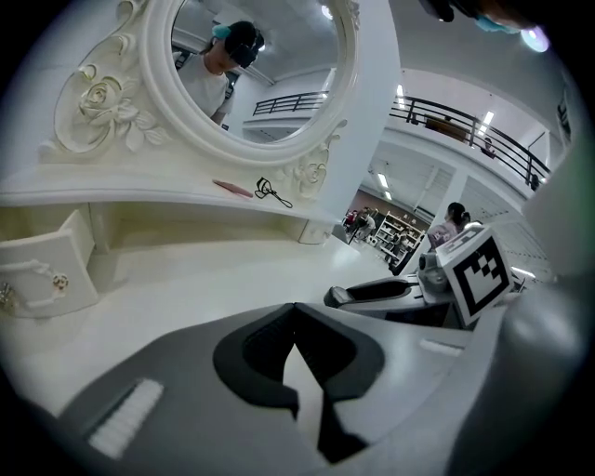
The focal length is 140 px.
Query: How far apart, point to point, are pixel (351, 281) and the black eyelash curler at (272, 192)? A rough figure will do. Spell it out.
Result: two hundred seventy-six millimetres
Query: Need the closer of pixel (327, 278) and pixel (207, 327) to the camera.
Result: pixel (207, 327)
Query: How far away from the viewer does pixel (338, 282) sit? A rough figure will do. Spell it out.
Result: two hundred eighty-six millimetres
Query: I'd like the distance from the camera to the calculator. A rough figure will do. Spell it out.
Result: can't see any calculator
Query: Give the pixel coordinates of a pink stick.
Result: (231, 189)
